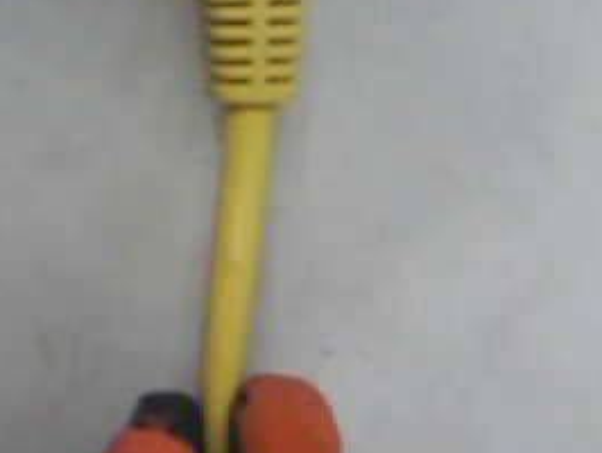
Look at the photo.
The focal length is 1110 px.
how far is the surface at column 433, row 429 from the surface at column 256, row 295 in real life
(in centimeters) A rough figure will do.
3 centimeters
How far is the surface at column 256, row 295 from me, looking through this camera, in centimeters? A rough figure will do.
13 centimeters
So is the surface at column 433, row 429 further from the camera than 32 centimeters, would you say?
nope
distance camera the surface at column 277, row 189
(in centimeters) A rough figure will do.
13 centimeters
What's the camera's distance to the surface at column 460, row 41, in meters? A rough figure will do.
0.14 meters
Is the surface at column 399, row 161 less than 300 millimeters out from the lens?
yep
